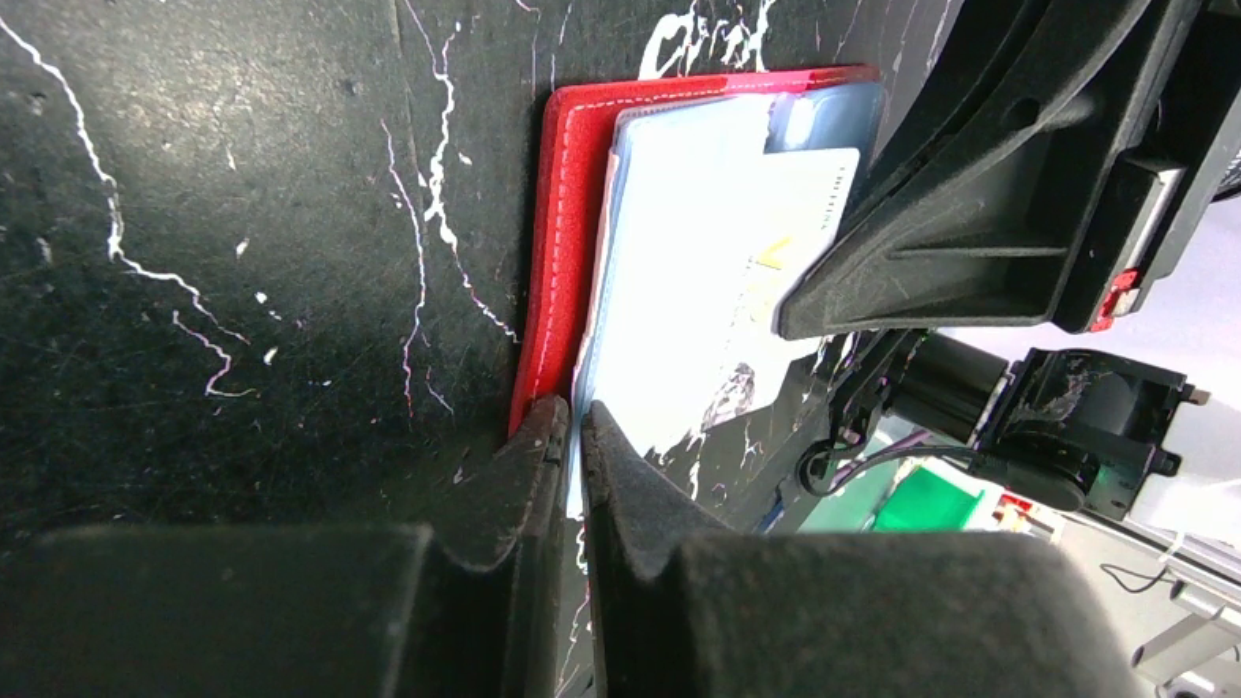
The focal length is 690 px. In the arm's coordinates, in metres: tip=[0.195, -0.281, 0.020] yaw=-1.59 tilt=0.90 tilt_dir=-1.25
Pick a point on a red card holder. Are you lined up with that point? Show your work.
Red card holder: at (581, 112)
Where the gripper would land, going straight down: (549, 394)
Offset right in the picture ~ 0.006 m
Offset up in the picture ~ 0.062 m
Picture right, in the arm's axes = (cos(yaw), sin(yaw)) = (cos(-1.59), sin(-1.59)) = (-0.019, -1.000)
Picture up, in the arm's axes = (-sin(yaw), cos(yaw)) = (1.000, -0.019)
Move = offset right * picture right + offset up * picture up = 0.006 * (-0.019, -1.000) + 0.062 * (1.000, -0.019) = (0.062, -0.007) m
Goal = tip + move = (0.195, -0.281) + (0.062, -0.007) = (0.257, -0.288) m
Length of the move = sqrt(0.062**2 + (-0.007)**2) = 0.062 m
Lined up (within 0.02 m)? 0.062 >= 0.02, so no
